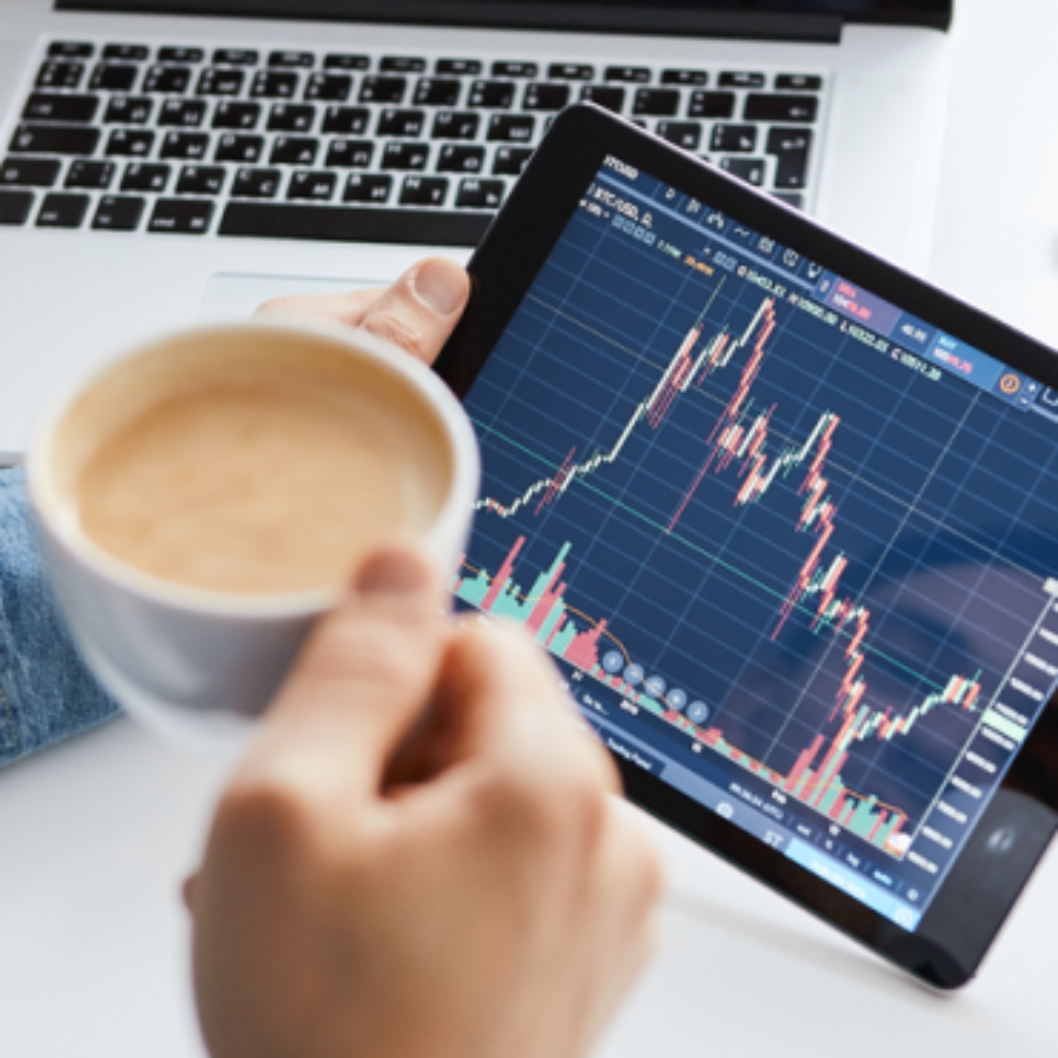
- Judging by the image, how wide do you think the white coffee cup near (x=250, y=507) is? Roughly is fine.
- 9 centimetres or so.
- The laptop keyboard near (x=350, y=138) length? Roughly is fine.
- 26 centimetres, roughly.
